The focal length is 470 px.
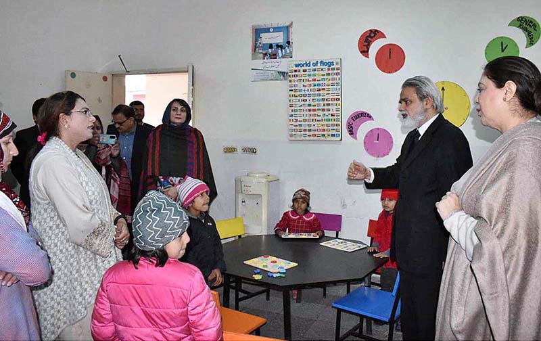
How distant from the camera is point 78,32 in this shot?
5.61m

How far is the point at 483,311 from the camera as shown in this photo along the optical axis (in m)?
1.62

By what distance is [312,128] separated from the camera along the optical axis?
4684mm

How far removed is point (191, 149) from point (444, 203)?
2.88 m

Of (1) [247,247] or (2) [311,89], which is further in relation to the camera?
(2) [311,89]

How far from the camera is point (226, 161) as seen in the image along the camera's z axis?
16.9 feet

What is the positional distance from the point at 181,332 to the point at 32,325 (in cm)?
65

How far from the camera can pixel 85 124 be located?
2.26 metres

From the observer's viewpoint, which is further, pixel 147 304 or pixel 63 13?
pixel 63 13

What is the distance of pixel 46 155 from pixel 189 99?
313cm

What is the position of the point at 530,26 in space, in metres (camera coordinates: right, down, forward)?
(2.13, -1.18, 3.82)

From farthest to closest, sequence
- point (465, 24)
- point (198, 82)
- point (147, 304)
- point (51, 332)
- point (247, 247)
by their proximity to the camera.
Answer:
point (198, 82), point (465, 24), point (247, 247), point (51, 332), point (147, 304)

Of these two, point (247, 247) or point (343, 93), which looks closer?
point (247, 247)

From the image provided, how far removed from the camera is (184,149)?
4258 millimetres

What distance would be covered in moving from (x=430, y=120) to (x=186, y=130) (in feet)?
7.78

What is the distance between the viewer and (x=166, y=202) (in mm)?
1760

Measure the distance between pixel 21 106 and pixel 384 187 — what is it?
15.6 ft

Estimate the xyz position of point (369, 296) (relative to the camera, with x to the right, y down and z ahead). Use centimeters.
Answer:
(64, 81, 300)

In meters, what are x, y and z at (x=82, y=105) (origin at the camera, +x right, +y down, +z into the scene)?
(-0.91, -0.32, 2.27)

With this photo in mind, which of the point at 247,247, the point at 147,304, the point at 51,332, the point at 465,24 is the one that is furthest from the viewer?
the point at 465,24

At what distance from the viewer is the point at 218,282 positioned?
272 cm

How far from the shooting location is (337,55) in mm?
4535

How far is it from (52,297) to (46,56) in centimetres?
439
